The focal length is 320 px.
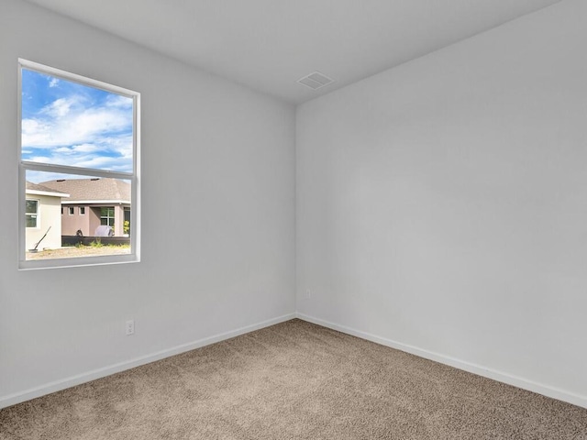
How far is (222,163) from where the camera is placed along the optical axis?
3.41m

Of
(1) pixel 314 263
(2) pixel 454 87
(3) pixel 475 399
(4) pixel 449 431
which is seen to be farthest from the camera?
(1) pixel 314 263

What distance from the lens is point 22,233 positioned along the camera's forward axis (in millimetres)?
2270

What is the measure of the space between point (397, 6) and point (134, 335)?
3.30 metres

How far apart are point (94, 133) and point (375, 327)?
124 inches

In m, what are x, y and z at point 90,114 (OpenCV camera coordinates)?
(-1.64, -0.86, 2.62)

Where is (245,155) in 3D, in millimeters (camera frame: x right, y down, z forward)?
(-537, -721, 3623)

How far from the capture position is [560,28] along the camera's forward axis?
2254 mm

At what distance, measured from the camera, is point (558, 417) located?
6.74ft

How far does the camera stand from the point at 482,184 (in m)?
2.61

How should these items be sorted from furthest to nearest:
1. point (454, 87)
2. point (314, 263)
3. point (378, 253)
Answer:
1. point (314, 263)
2. point (378, 253)
3. point (454, 87)

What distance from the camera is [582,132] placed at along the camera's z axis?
7.13 ft

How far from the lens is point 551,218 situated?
229cm

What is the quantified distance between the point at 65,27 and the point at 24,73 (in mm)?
461

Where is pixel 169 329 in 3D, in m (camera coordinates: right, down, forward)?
(-1.15, 1.01, 3.01)

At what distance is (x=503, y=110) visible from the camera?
98.7 inches

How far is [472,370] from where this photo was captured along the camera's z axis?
2.65m

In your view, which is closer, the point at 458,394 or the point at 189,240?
the point at 458,394

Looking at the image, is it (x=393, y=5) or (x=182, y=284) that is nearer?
(x=393, y=5)

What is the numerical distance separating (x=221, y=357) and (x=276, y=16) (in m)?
2.88

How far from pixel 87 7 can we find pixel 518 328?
154 inches

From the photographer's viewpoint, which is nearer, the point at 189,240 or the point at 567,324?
the point at 567,324

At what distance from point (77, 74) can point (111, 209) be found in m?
1.06
